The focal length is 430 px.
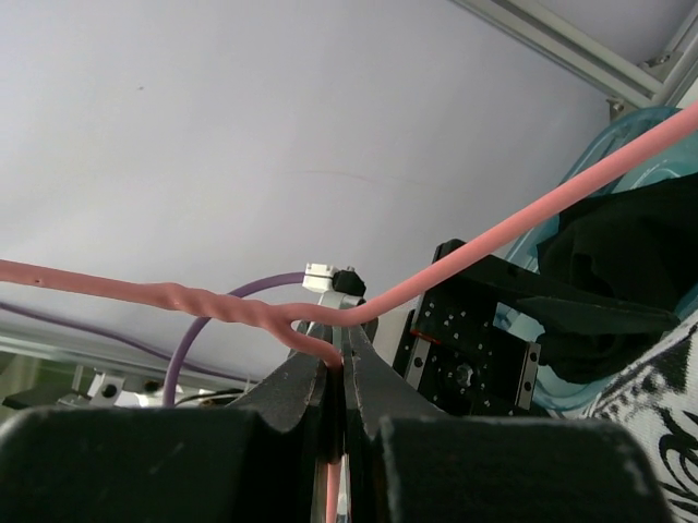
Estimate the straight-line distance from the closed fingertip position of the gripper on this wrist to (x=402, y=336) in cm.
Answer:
12.0

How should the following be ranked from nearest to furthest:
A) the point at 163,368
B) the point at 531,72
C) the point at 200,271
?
the point at 531,72, the point at 200,271, the point at 163,368

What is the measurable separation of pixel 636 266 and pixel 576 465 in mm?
430

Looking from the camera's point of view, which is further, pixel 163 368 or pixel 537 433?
pixel 163 368

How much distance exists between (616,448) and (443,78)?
0.593m

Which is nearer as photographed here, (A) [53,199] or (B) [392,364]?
(B) [392,364]

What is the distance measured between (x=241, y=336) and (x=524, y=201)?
0.525 meters

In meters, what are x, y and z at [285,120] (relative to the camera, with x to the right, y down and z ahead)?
(-0.084, -0.190, 0.560)

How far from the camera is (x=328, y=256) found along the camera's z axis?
68.1 centimetres

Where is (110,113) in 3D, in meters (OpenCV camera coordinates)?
(-0.300, -0.191, 0.533)

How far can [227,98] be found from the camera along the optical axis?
538mm

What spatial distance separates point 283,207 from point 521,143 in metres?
0.362

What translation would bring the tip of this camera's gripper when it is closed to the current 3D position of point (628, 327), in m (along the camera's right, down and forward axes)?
(0.158, 0.014, 0.085)

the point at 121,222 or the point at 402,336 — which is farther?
the point at 121,222

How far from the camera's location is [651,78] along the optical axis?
0.557 m

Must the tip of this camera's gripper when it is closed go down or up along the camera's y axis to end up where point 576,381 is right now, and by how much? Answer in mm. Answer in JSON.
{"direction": "down", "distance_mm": 118}

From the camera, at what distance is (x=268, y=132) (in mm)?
566

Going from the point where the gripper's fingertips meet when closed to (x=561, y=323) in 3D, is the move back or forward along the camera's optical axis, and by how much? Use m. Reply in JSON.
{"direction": "forward", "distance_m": 0.114}

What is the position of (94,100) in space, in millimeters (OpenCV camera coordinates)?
(-315, -204, 523)

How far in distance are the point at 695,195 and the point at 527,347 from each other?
328 mm

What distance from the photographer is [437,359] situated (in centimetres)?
26.3

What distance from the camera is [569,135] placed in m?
0.627

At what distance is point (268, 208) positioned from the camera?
2.048ft

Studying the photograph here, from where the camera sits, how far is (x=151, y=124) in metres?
0.545

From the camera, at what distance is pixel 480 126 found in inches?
23.57

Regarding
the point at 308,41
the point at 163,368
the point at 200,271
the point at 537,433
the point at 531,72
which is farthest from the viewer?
the point at 163,368

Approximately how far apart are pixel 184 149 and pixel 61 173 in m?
0.168
